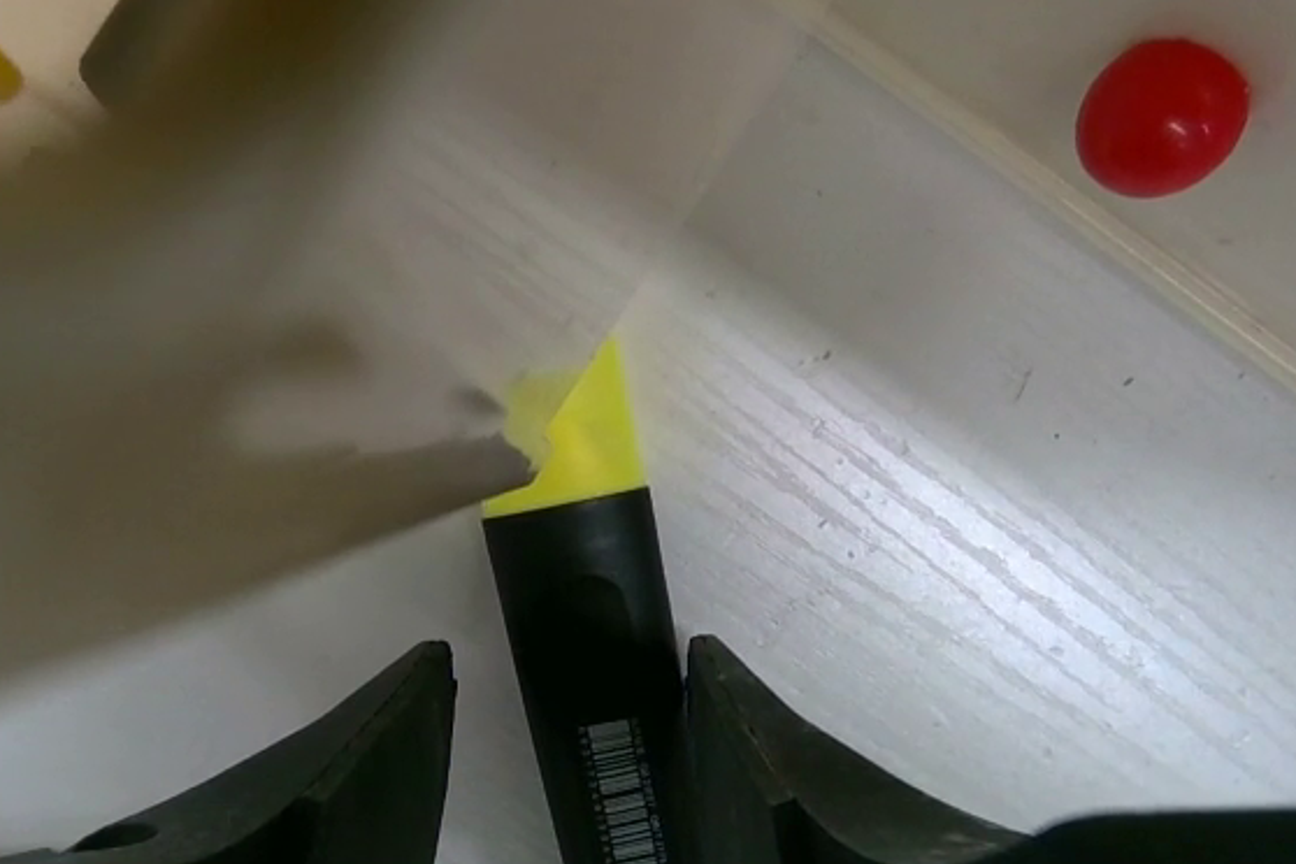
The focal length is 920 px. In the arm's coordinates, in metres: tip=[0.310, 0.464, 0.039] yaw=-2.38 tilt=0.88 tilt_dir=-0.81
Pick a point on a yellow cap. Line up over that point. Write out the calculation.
Yellow cap: pixel (584, 447)
Going straight down, the gripper lands at: (569, 652)
Gap right in the picture ~ 0.003 m
Gap up in the picture ~ 0.033 m
Picture right, in the arm's axes = (cos(yaw), sin(yaw)) = (cos(-2.38), sin(-2.38)) = (-0.724, -0.690)
Picture up, in the arm's axes = (-sin(yaw), cos(yaw)) = (0.690, -0.724)
Move = gap right * picture right + gap up * picture up = 0.003 * (-0.724, -0.690) + 0.033 * (0.690, -0.724) = (0.021, -0.026) m
Goal = tip + move = (0.310, 0.464) + (0.021, -0.026) = (0.331, 0.438) m
Length of the move = sqrt(0.021**2 + (-0.026)**2) = 0.033 m
Lined up before moving (within 0.02 m)? 0.033 >= 0.02, so no
